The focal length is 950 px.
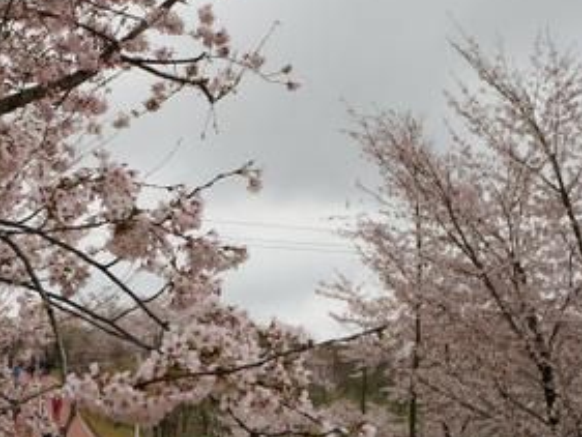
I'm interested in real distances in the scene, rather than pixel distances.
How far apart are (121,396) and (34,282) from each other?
0.53m

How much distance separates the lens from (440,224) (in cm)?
1537

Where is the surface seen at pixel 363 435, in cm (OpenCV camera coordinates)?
(26, 80, 353)

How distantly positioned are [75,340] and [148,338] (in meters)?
2.97

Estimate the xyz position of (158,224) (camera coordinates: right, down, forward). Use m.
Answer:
(-0.58, 0.03, 4.15)

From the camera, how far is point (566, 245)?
1535cm

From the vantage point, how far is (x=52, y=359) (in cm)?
347

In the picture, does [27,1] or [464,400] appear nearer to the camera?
[27,1]

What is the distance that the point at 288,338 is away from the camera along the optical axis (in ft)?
12.4

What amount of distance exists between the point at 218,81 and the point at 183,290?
4.87 feet

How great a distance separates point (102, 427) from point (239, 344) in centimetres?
5437

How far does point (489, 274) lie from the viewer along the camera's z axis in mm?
14824

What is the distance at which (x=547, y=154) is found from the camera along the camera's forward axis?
15.5 meters

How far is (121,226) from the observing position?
399cm

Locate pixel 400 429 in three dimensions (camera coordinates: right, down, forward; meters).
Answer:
(3.44, 6.72, 30.65)

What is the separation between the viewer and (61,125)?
5841 millimetres

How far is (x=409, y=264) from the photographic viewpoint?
1803 centimetres

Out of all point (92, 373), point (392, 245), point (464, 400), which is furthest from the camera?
point (392, 245)

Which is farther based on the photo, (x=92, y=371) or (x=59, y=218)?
(x=59, y=218)

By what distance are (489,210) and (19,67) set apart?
11173 mm

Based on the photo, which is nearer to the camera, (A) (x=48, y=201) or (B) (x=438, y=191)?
(A) (x=48, y=201)

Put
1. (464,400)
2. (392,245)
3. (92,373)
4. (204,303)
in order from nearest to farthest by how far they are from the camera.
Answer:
(92,373) < (204,303) < (464,400) < (392,245)

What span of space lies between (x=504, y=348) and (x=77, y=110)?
10.7 meters
